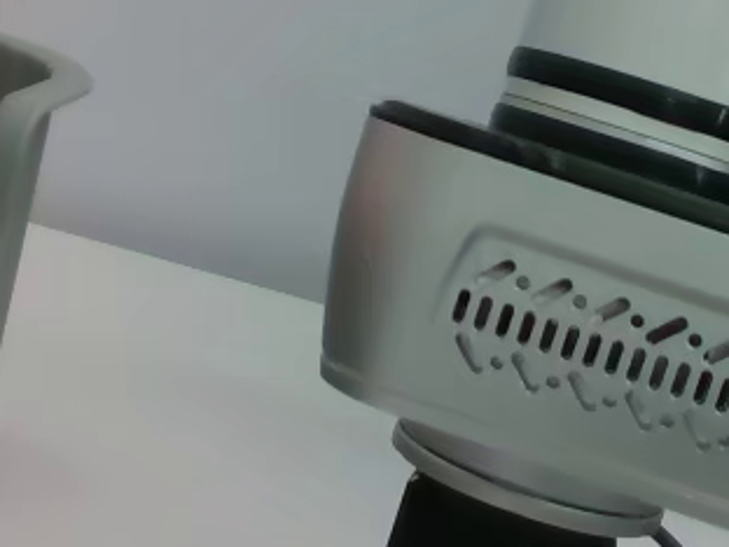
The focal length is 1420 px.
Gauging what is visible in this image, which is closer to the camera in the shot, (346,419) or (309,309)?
(346,419)

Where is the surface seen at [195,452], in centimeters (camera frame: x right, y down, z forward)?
(-7.4, 7.9, 64.1)

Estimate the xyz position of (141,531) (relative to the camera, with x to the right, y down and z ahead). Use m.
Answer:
(-0.086, 0.100, 0.566)

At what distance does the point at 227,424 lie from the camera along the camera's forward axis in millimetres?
676

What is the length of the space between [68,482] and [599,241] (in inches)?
15.12

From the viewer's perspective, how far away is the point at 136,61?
88.7cm

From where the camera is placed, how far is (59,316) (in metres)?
0.758

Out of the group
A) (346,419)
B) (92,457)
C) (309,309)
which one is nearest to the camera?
(92,457)

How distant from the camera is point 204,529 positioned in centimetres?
57.6

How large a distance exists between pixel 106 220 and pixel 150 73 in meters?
0.101

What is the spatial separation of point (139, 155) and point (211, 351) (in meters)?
0.197

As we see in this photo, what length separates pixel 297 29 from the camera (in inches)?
34.11

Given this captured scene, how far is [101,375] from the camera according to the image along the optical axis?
0.700 m

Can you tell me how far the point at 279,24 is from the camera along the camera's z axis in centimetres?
86.7

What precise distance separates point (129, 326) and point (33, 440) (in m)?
0.155

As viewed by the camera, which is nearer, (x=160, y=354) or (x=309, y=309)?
(x=160, y=354)

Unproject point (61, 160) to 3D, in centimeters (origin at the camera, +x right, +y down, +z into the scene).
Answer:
(-18.9, -7.2, 91.3)

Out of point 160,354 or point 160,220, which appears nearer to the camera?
point 160,354

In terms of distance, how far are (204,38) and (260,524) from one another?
38.1 centimetres

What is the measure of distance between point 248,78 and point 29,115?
1.870 ft

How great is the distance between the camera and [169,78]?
88.7 cm

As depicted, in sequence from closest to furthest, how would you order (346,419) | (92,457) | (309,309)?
(92,457), (346,419), (309,309)

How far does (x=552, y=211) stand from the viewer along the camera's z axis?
0.835 ft
